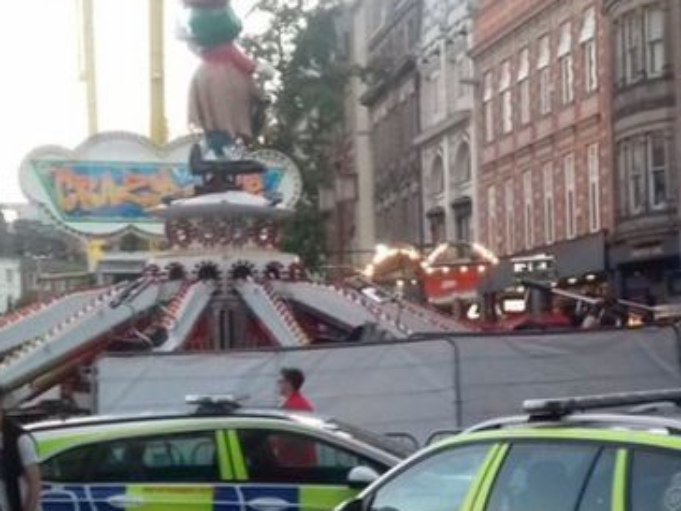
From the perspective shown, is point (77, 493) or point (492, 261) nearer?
point (77, 493)

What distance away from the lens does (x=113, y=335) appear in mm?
24065

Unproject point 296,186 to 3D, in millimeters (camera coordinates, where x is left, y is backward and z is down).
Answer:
(719, -30429, -1151)

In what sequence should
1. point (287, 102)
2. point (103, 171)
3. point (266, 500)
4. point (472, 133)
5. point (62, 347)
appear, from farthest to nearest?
1. point (472, 133)
2. point (287, 102)
3. point (103, 171)
4. point (62, 347)
5. point (266, 500)

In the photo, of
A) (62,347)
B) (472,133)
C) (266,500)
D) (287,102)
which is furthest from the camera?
(472,133)

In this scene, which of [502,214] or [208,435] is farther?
[502,214]

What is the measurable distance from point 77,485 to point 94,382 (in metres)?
5.79

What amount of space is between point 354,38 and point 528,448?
7041 cm

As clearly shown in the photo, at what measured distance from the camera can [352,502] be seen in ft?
29.7

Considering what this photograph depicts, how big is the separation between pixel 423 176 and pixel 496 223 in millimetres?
10522

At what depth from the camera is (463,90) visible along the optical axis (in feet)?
195

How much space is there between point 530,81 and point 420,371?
34452 millimetres

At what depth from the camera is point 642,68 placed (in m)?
40.9

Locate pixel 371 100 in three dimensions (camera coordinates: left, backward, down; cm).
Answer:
(-102, -5836, -499)

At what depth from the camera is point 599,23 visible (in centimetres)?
4419

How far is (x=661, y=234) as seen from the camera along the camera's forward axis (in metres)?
40.6

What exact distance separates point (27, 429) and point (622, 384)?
6.59 m

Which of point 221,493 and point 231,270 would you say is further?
point 231,270

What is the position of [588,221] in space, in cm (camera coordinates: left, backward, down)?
(-633, -4565, -88)

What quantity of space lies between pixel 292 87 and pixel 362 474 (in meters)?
38.4

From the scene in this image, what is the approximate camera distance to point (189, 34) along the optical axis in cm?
2886

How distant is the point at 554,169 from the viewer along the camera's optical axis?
4846 cm

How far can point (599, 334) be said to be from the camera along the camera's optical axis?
16753mm
